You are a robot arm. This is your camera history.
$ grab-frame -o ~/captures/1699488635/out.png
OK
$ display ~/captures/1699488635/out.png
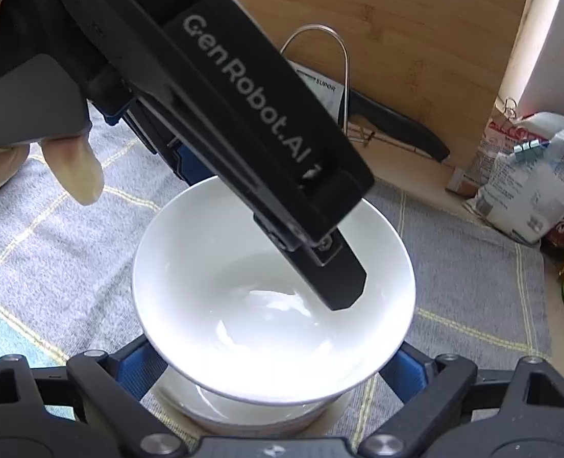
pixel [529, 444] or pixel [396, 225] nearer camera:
Pixel [529, 444].
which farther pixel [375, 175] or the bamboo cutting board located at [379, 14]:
Pixel [375, 175].
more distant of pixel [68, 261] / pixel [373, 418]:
Pixel [68, 261].
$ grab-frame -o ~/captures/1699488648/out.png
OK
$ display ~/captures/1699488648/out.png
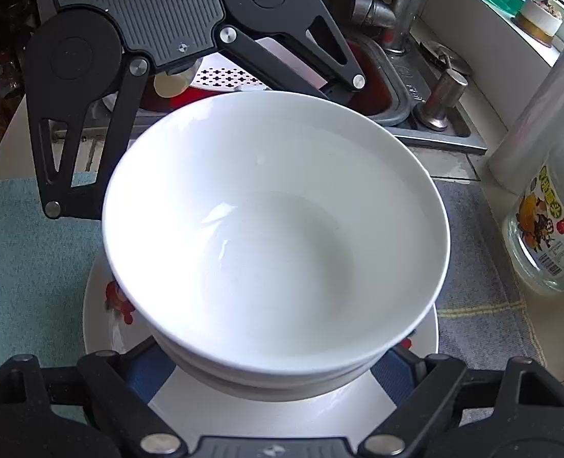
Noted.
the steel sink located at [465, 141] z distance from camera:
36.2 cm.
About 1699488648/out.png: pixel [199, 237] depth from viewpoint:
14.4 cm.
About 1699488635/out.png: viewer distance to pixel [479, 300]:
31.7 cm.
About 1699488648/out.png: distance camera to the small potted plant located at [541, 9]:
34.9 cm.
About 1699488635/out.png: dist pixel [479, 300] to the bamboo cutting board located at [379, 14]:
31.6 cm.
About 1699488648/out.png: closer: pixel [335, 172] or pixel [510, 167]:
Pixel [335, 172].
